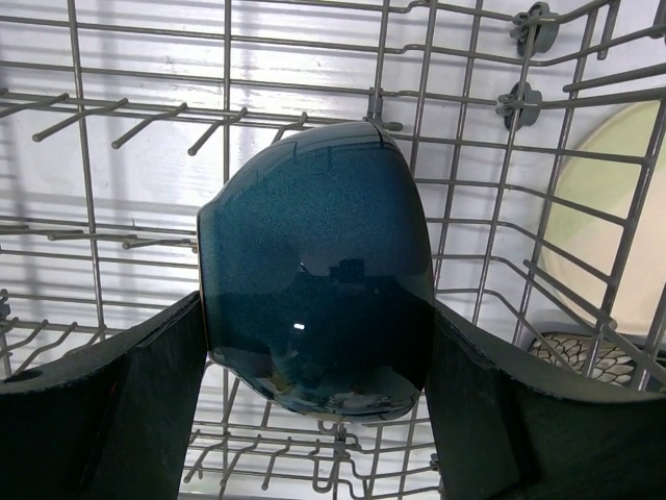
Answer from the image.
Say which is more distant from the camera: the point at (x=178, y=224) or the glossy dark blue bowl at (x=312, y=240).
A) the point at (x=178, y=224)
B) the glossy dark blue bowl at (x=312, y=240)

A)

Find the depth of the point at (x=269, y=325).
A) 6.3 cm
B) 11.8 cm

B)

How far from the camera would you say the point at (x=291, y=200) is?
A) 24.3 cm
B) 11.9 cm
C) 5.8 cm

B)

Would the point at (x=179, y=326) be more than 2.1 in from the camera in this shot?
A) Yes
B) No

A)

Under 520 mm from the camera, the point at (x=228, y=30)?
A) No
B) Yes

B)

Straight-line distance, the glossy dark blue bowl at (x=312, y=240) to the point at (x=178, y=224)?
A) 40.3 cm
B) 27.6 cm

B)

